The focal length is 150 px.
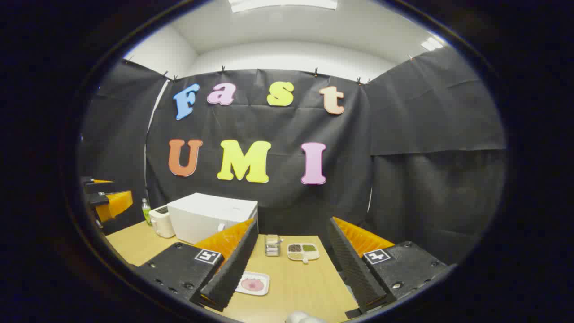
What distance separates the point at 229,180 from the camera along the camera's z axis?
91.7cm

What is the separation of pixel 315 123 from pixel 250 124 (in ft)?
1.571

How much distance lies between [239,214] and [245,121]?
28.39 inches

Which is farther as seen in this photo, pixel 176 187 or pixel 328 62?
pixel 328 62

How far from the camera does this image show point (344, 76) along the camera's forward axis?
1063 mm

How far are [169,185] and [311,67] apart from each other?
5.705 feet

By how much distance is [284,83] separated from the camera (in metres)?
1.015

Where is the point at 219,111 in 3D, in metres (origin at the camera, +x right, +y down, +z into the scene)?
(-0.535, -0.472, 0.922)

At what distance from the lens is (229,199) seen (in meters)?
0.813

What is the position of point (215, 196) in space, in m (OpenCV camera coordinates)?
(-0.523, 0.247, 0.897)

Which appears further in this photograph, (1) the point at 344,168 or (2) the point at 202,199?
(1) the point at 344,168

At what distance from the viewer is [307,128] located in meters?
0.985

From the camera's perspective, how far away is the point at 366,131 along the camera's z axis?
99.0 centimetres

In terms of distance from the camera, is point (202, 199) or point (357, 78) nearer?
point (202, 199)

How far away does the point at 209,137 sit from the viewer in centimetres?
90.7

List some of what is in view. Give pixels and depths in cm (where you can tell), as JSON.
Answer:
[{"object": "green bottle", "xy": [146, 211]}, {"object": "microwave oven", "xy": [210, 216], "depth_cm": 50.8}, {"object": "metal holder", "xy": [271, 246], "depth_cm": 59.9}, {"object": "white toaster", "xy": [161, 222]}]

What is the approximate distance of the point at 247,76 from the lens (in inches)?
37.29

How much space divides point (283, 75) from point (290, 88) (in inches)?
7.63
